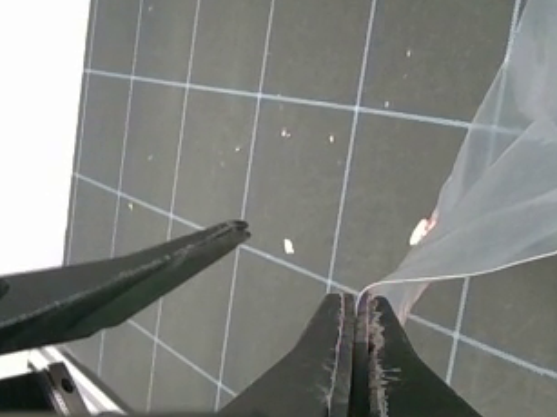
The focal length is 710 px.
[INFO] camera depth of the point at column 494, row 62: 35 centimeters.
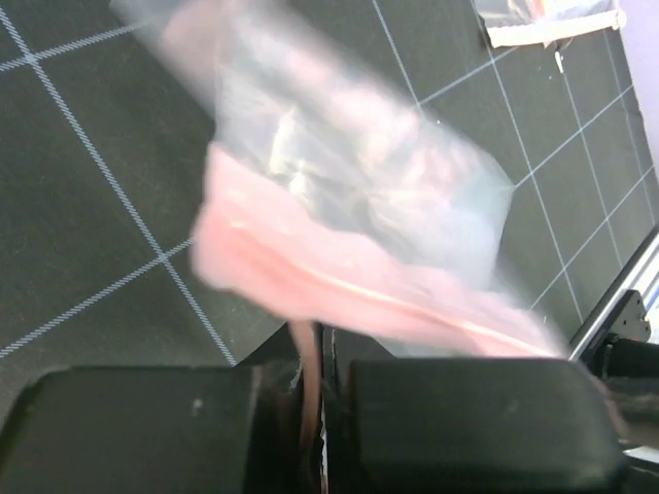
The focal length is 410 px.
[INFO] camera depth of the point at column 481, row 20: 34 centimeters.
